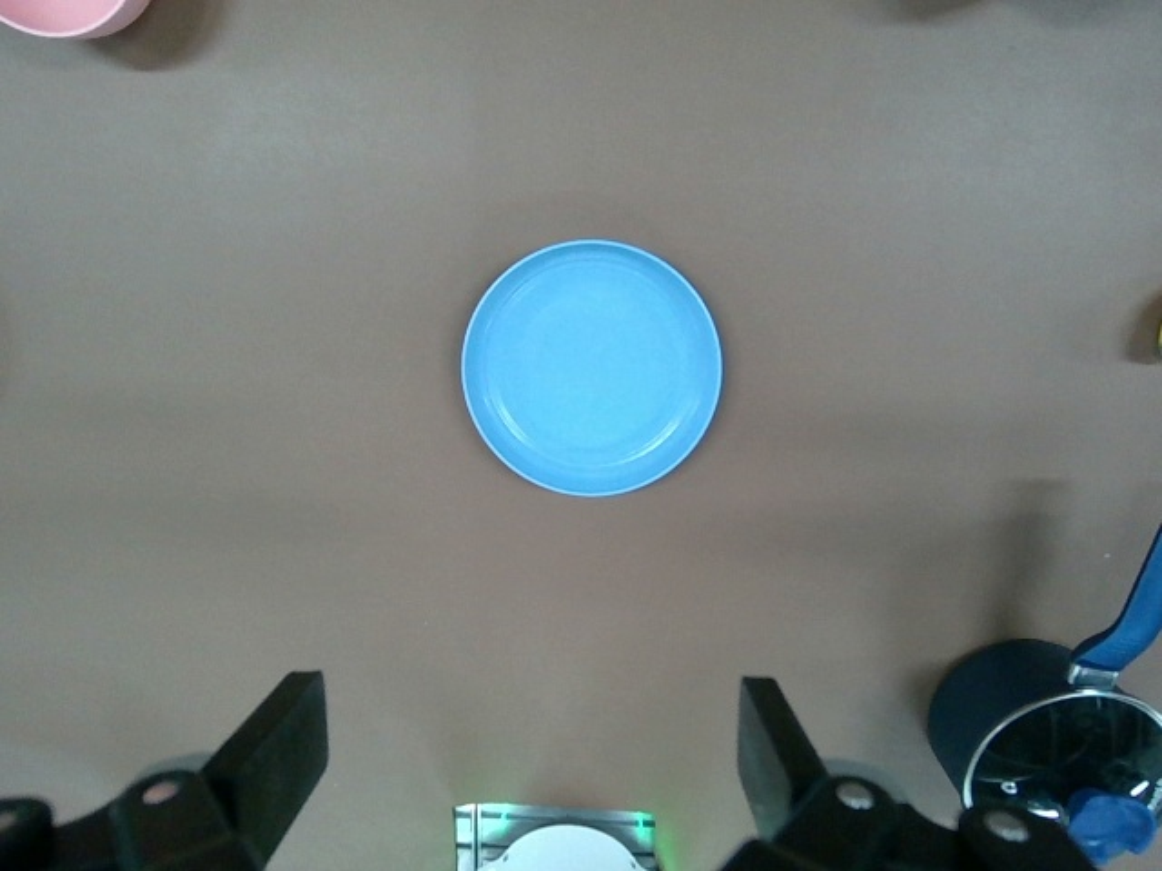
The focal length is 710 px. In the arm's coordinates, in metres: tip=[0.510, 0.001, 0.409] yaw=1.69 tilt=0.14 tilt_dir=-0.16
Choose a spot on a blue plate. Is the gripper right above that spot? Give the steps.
Blue plate: at (590, 372)
Where the gripper would land: (586, 385)
Error right in the image: about 0.003 m
Error up in the image: about 0.010 m
Image right, in the arm's axes = (cos(yaw), sin(yaw)) = (cos(1.69), sin(1.69)) = (-0.119, 0.993)
Image up, in the arm's axes = (-sin(yaw), cos(yaw)) = (-0.993, -0.119)
Move = error right * image right + error up * image up = 0.003 * (-0.119, 0.993) + 0.010 * (-0.993, -0.119) = (-0.010, 0.002) m
Goal = tip + move = (0.510, 0.001) + (-0.010, 0.002) = (0.500, 0.003) m
Length of the move = sqrt((-0.010)^2 + 0.002^2) = 0.010 m
Lined up (within 0.02 m)? 0.010 < 0.02, so yes
